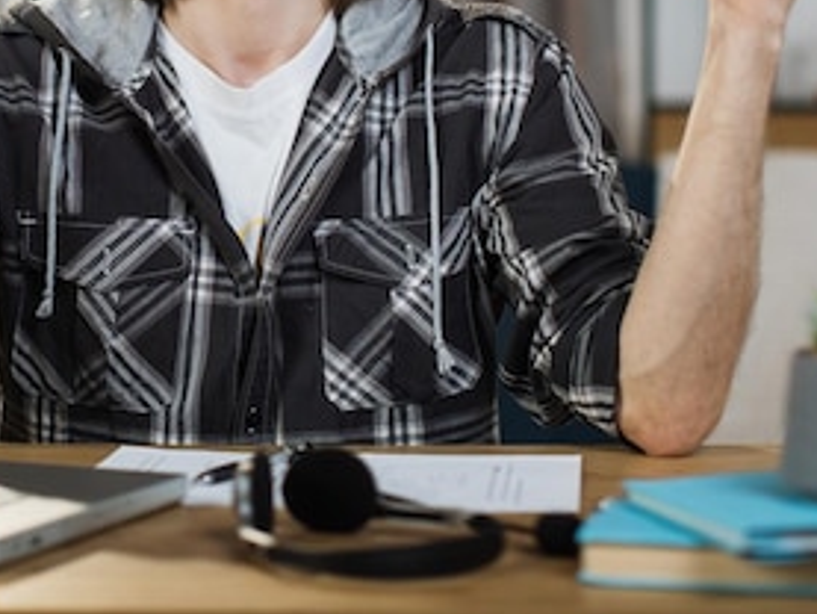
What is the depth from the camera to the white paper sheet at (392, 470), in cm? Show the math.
Edge pixels: (99, 467), (583, 473)
Actual size parallel to the image plane: about 28.9 cm
Apparent size = sqrt((583 - 99)^2 + (473 - 467)^2) = 484 px
Focal length: about 2390 px
Distance from the camera = focal length * actual size / apparent size = 2390 * 28.9 / 484 = 142.7 cm
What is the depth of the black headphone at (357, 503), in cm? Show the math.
Edge pixels: (235, 496), (578, 548)
Actual size parallel to the image plane: about 17.9 cm
Apparent size = sqrt((578 - 235)^2 + (548 - 496)^2) = 347 px
Distance from the camera = focal length * actual size / apparent size = 2390 * 17.9 / 347 = 123.3 cm
